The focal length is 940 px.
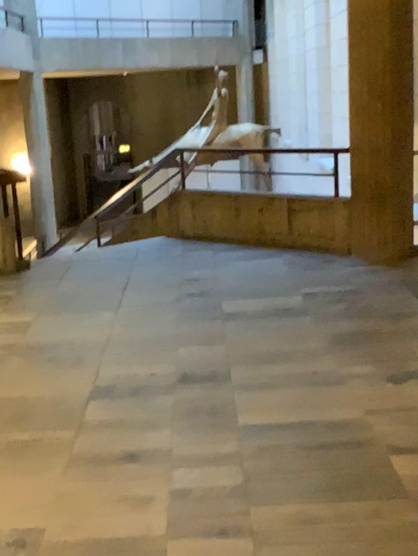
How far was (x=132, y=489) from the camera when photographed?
3668 millimetres

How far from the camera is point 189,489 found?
3647 mm

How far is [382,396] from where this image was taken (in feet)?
14.9

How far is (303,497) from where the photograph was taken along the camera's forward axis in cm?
352
